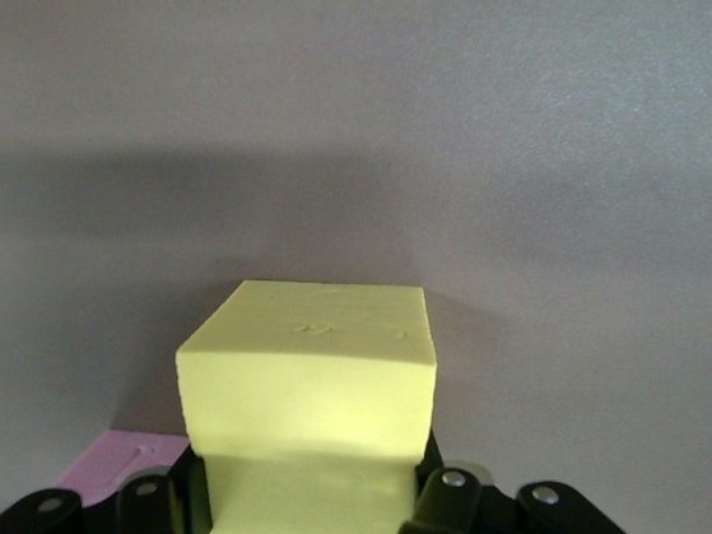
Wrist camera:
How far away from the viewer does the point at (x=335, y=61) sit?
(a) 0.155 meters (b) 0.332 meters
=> a
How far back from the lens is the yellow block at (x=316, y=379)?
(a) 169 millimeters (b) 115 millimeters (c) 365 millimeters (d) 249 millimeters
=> b
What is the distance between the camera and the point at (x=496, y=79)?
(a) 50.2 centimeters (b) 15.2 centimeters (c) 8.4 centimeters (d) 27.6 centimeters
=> b
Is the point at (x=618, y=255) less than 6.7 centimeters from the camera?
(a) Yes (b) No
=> b
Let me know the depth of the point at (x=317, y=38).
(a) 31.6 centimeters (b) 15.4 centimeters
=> b
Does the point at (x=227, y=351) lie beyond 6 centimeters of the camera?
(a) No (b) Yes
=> b
